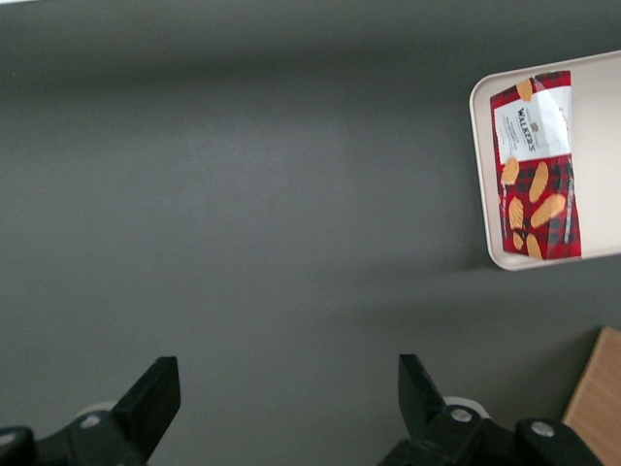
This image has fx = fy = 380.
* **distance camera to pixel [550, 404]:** 552 mm
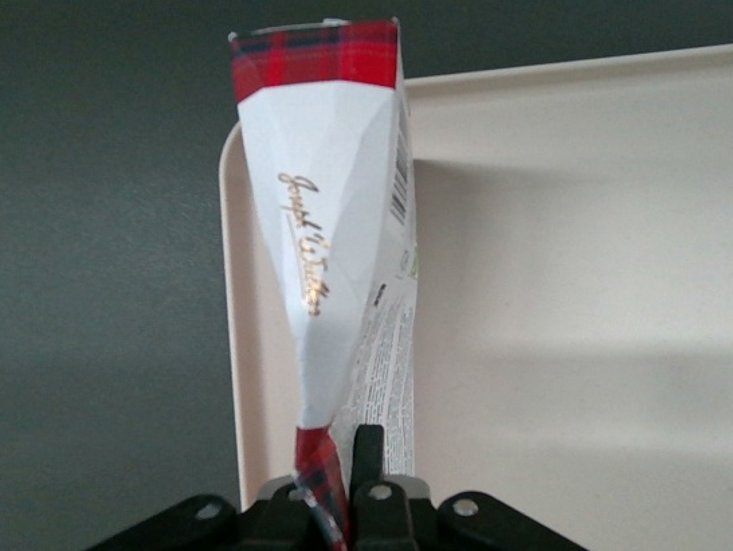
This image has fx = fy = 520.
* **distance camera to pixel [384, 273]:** 123 mm
